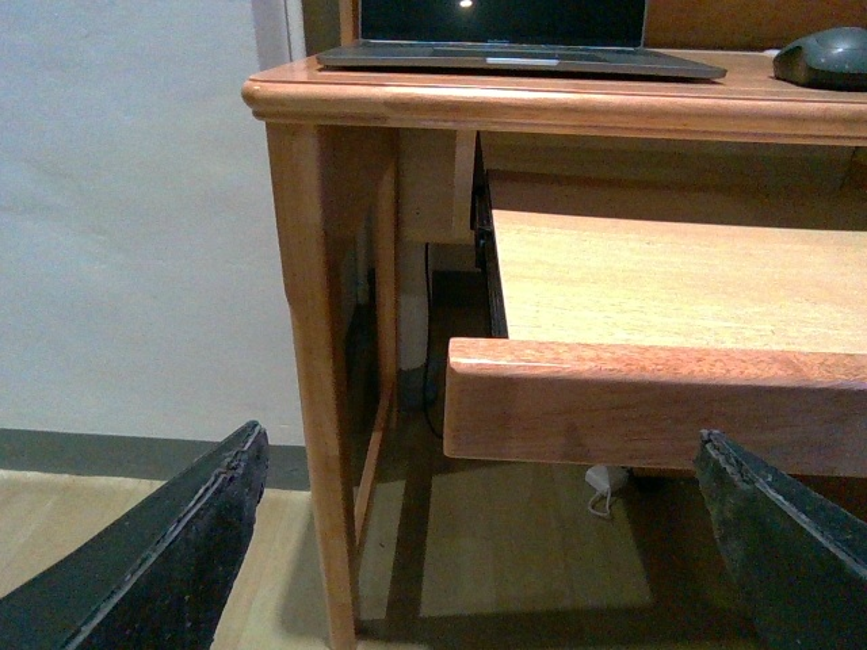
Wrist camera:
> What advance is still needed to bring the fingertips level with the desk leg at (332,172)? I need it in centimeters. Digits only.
33.7
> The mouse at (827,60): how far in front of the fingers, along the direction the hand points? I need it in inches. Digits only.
13.3
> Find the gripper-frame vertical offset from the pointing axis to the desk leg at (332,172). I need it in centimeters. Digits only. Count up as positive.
-3.0
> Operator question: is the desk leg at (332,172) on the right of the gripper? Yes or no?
no
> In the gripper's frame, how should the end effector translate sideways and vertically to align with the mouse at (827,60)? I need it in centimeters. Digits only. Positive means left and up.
(-26.4, 4.7)
